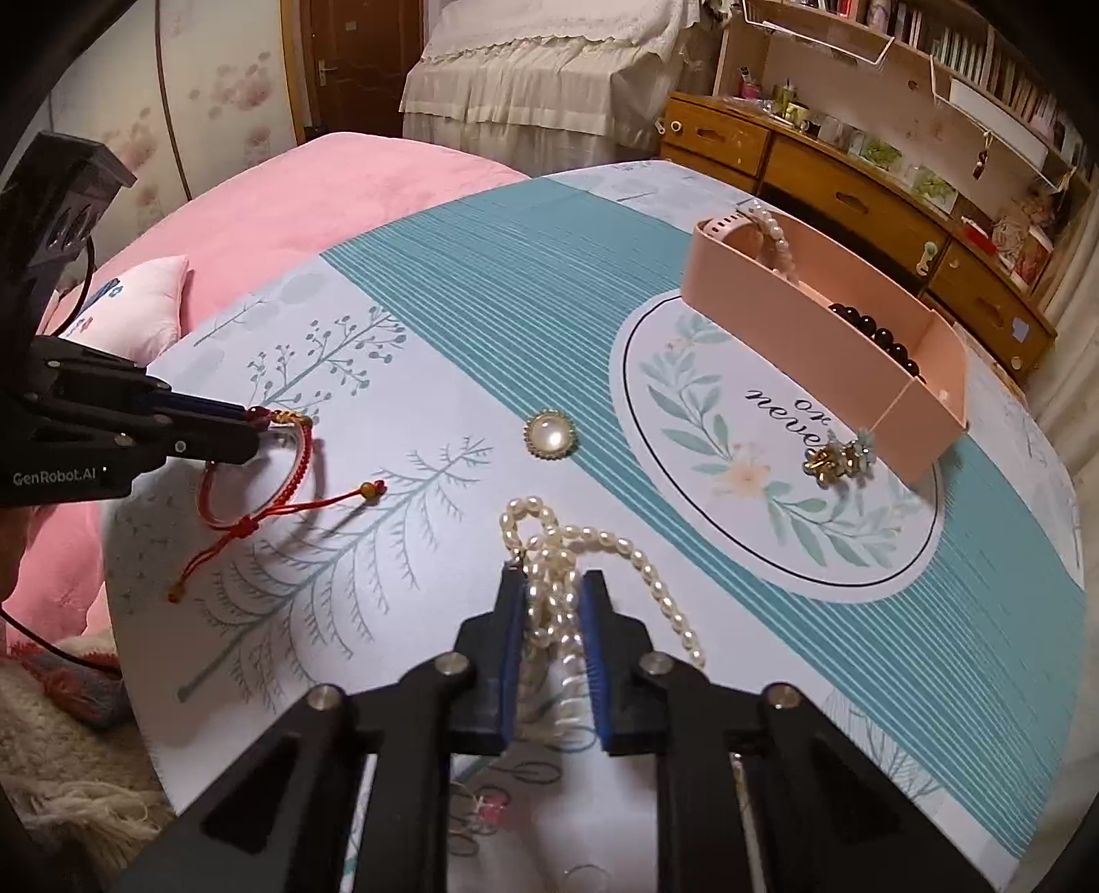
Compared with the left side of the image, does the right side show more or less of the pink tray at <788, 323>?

more

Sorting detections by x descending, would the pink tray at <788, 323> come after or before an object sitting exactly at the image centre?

before

